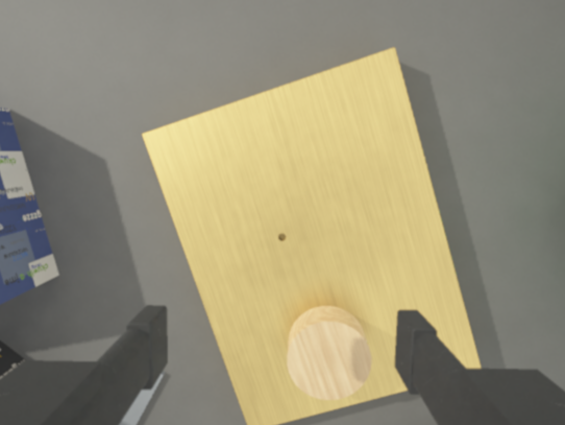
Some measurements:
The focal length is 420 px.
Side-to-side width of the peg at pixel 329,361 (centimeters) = 5
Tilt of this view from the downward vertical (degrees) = 9
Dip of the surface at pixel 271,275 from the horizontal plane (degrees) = 0
